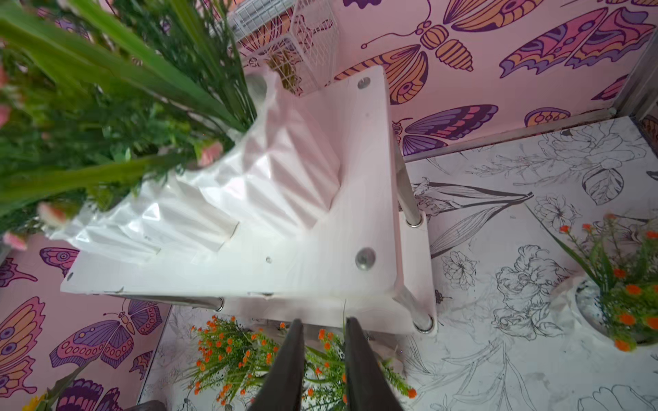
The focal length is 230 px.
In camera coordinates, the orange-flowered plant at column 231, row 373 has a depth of 14.6 inches.
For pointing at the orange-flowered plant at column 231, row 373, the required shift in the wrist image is down.
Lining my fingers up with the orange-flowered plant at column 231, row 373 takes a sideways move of 5.8 inches to the left.
